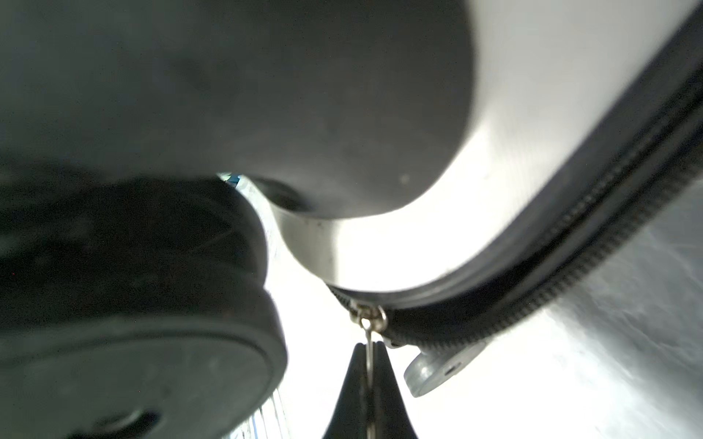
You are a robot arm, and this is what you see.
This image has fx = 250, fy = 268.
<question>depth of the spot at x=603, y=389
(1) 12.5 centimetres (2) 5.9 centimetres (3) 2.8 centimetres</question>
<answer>1</answer>
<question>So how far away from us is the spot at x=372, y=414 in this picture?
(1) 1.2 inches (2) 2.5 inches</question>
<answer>2</answer>
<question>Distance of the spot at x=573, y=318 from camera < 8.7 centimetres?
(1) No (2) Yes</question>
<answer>1</answer>
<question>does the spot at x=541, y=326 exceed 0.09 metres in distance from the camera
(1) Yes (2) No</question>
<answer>1</answer>
